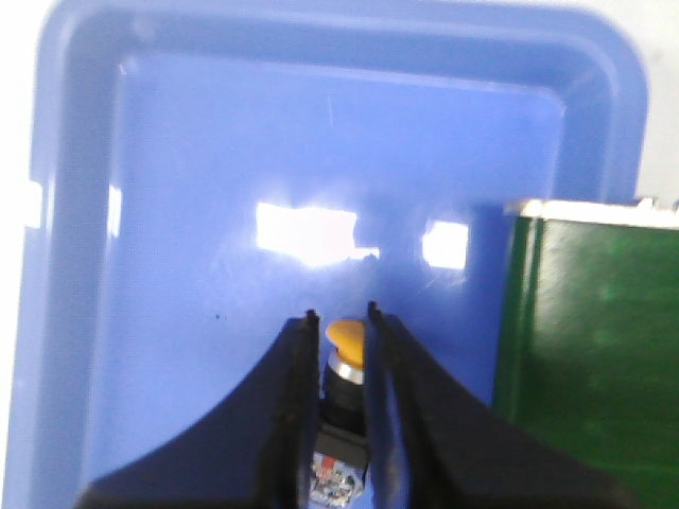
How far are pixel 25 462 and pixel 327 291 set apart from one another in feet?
0.50

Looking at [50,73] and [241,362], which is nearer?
[50,73]

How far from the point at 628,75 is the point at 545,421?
0.13 m

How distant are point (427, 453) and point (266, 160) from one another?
0.645 ft

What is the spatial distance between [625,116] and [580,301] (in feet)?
0.27

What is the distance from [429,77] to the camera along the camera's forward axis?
23.5 centimetres

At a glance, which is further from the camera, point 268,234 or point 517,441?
point 268,234

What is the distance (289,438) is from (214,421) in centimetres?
1.2

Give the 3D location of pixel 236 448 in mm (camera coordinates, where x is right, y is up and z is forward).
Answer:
(-14, -28, 68)

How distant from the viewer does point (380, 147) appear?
0.798 ft

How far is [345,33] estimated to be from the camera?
21.6 centimetres

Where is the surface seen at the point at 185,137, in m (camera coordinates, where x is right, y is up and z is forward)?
(-0.076, 0.046, 0.255)

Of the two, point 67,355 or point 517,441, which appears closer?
point 517,441

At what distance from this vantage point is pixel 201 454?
67mm

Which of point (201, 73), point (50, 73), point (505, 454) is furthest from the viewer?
point (201, 73)

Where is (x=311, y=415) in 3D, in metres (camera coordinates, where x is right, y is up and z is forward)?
(-0.006, -0.037, 0.106)

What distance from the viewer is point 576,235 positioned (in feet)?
0.57

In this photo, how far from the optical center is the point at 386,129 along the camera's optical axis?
242mm

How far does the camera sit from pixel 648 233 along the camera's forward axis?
6.71 inches

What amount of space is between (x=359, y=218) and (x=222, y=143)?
76 mm

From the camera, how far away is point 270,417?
0.253ft

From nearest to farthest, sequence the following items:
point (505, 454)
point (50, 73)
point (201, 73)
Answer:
point (505, 454) < point (50, 73) < point (201, 73)

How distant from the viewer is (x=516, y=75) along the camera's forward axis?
225mm
